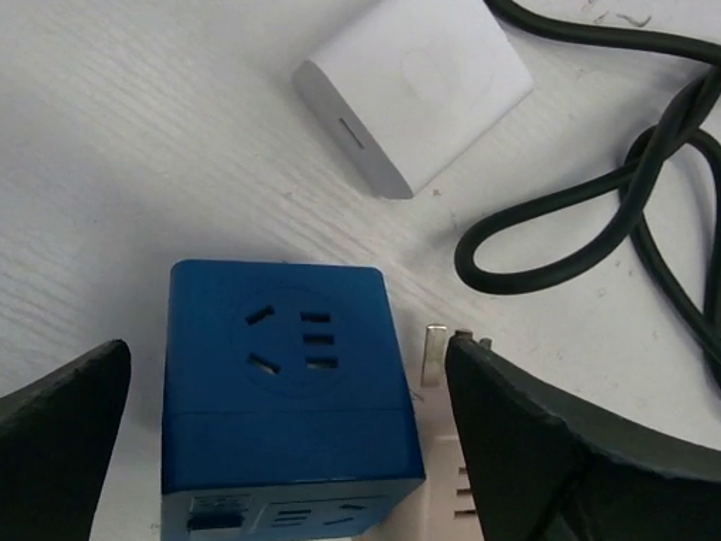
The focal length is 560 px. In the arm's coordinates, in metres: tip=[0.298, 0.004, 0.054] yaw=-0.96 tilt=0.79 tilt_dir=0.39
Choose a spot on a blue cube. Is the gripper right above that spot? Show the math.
Blue cube: pixel (290, 438)
Where the gripper would land: (289, 348)
Error right in the image ≈ -0.005 m
Error up in the image ≈ -0.014 m
Image right, in the arm's axes = (cos(yaw), sin(yaw)) = (cos(-0.96), sin(-0.96)) = (0.574, -0.819)
Image up, in the arm's axes = (-sin(yaw), cos(yaw)) = (0.819, 0.574)
Move = error right × image right + error up × image up = -0.005 × (0.574, -0.819) + (-0.014) × (0.819, 0.574) = (-0.014, -0.004) m
New position = tip + move = (0.298, 0.004) + (-0.014, -0.004) = (0.284, 0.000) m
Length of the move = √((-0.014)² + (-0.004)²) = 0.015 m
Lined up (within 0.02 m)? 0.015 < 0.02, so yes
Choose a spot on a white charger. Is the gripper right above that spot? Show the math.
White charger: pixel (416, 78)
Where the gripper would land: (289, 348)
Error right in the image ≈ 0.042 m
Error up in the image ≈ 0.077 m
Image right, in the arm's axes = (cos(yaw), sin(yaw)) = (cos(-0.96), sin(-0.96)) = (0.574, -0.819)
Image up, in the arm's axes = (-sin(yaw), cos(yaw)) = (0.819, 0.574)
Move = error right × image right + error up × image up = 0.042 × (0.574, -0.819) + 0.077 × (0.819, 0.574) = (0.087, 0.010) m
New position = tip + move = (0.298, 0.004) + (0.087, 0.010) = (0.385, 0.014) m
Length of the move = √(0.087² + 0.010²) = 0.088 m
Lined up (within 0.02 m)? 0.088 ≥ 0.02, so no
